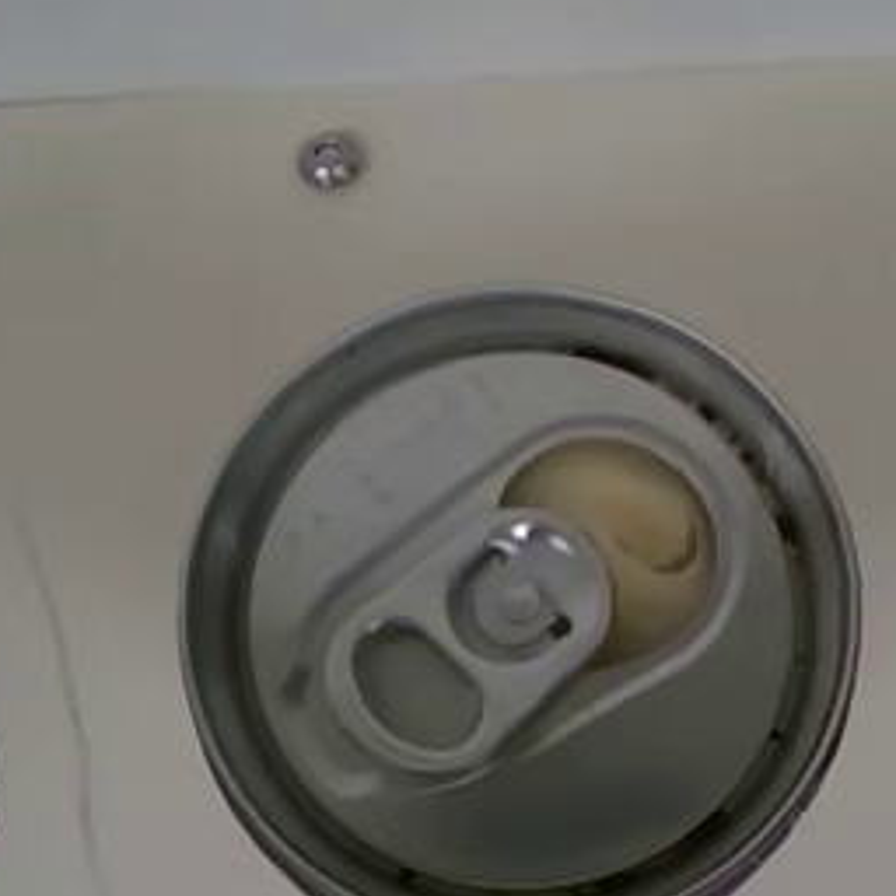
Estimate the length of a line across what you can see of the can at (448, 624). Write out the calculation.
Physical size ≈ 5.4 cm
Edges: (183, 624), (859, 624)
Size in the image = 859 - 183 = 676 px
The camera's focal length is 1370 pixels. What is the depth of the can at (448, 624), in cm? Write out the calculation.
Distance = focal length * physical size / size in the image = 1370 * 5.4 / 676 = 10.9 cm
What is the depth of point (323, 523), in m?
0.11
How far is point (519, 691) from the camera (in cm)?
10.8
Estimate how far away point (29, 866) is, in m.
0.25
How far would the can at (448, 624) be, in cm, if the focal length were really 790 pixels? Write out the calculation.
Distance = focal length * physical size / size in the image = 790 * 5.4 / 676 = 6.3 cm
